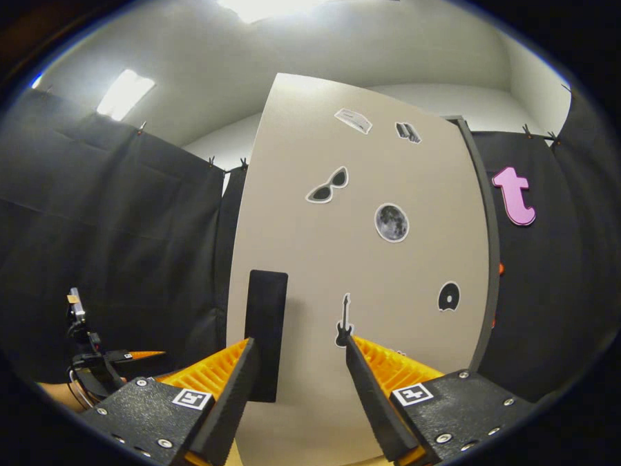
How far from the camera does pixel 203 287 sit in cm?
90.8

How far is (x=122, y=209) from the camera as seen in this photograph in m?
0.760

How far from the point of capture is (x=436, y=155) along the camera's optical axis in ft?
0.775

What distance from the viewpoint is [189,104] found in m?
1.502

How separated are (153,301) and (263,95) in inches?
82.31

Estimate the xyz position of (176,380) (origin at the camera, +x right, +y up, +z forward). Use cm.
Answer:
(-6.3, -8.0, 6.8)

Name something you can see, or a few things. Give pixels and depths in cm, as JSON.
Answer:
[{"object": "black handle", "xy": [266, 334], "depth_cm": 13.6}]

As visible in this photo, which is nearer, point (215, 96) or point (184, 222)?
point (184, 222)

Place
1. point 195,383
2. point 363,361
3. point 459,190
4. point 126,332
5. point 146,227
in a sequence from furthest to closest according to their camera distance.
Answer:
1. point 146,227
2. point 126,332
3. point 459,190
4. point 363,361
5. point 195,383

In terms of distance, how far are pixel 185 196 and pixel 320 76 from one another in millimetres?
1689

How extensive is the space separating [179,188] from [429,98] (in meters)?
1.938

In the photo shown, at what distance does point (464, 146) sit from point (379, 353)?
34.0 centimetres

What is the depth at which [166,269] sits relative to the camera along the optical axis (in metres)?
0.919

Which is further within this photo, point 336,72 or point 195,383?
point 336,72

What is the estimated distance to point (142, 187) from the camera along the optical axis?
842mm

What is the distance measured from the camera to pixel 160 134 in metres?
1.675

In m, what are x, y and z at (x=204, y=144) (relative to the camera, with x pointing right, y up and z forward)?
(-1.099, 1.071, 1.969)

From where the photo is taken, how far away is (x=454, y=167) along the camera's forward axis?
239 mm
